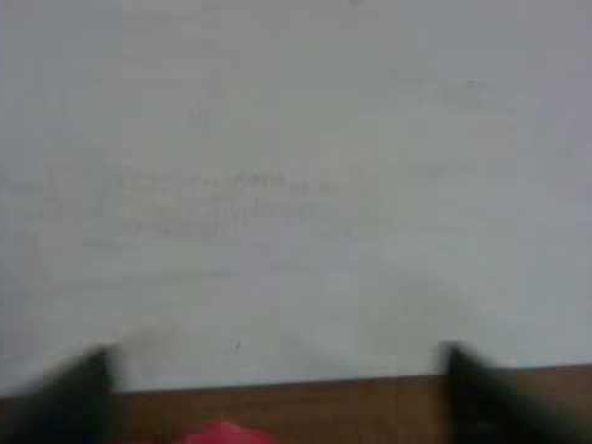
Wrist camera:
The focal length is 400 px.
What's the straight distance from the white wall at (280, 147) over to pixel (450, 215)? 11.3 cm
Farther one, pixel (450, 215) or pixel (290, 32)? pixel (450, 215)
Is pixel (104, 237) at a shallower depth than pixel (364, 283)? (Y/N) Y
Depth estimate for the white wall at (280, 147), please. 19.5 cm
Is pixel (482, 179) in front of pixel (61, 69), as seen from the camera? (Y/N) N
